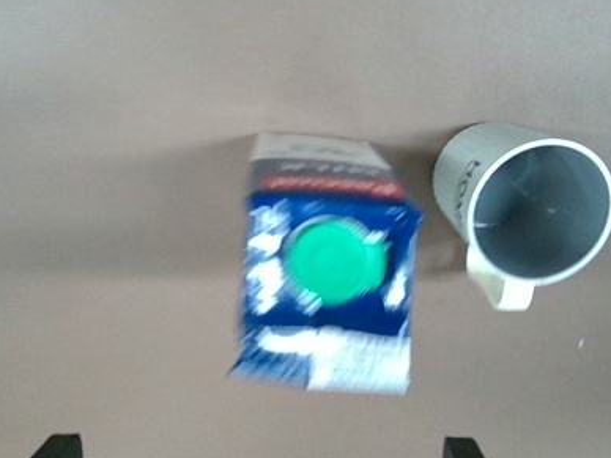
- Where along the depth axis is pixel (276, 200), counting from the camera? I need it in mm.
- It's about 226 mm away.
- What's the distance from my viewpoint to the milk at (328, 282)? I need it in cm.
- 22.3 cm, roughly.
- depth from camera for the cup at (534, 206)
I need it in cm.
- I'd estimate 40.5 cm.
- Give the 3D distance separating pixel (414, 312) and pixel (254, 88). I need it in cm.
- They're about 19.7 cm apart.
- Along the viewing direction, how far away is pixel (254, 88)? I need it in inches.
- Roughly 15.8 in.
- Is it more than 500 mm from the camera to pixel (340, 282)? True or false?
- false
